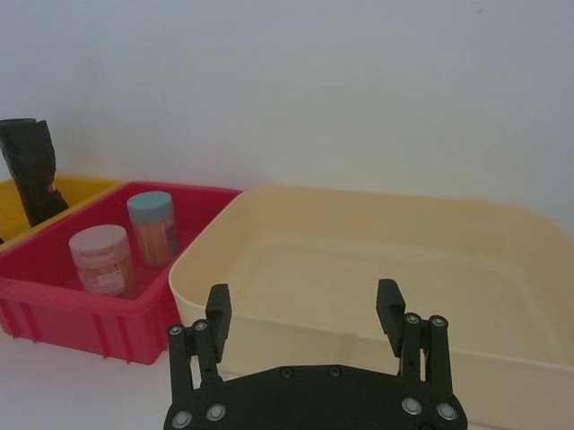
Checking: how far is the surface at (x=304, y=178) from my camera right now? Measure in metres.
0.46 metres
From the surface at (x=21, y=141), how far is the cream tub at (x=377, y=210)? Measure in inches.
17 inches
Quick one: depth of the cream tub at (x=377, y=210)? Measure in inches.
18 inches
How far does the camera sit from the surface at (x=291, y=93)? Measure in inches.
17 inches
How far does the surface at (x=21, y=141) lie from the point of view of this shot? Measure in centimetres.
41 centimetres
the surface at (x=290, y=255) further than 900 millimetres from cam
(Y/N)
N
